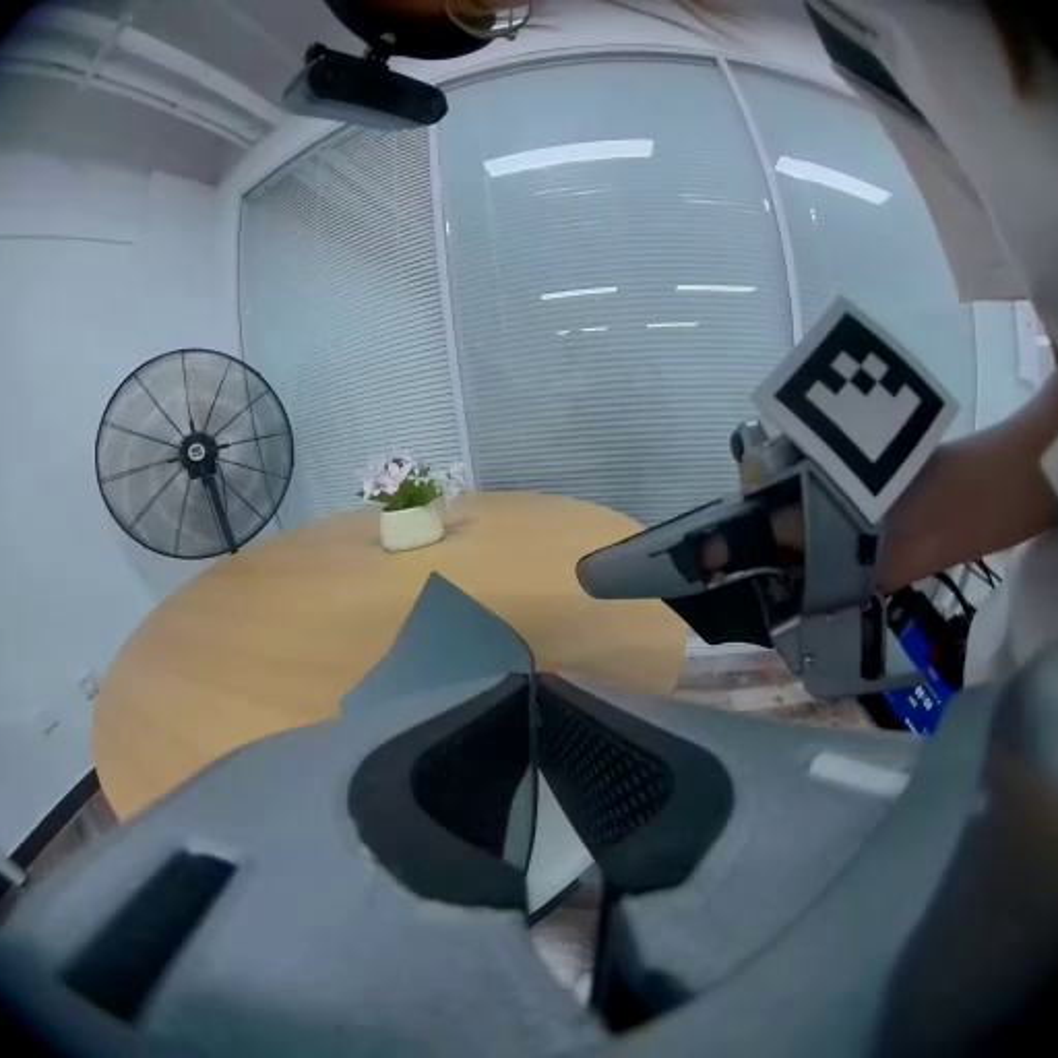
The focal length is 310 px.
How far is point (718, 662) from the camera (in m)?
1.108
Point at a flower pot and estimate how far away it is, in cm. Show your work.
Position in the image: (416, 527)
Endpoints: (382, 533), (443, 522)
Span in pixels = √((443 - 382)² + (533 - 522)²) = 62 px
Physical span ≈ 11.8 cm
Depth = focal length × physical span / span in pixels = 310 × 11.8 / 62 = 59.0 cm
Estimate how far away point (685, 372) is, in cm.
85.3
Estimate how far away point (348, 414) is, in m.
1.078
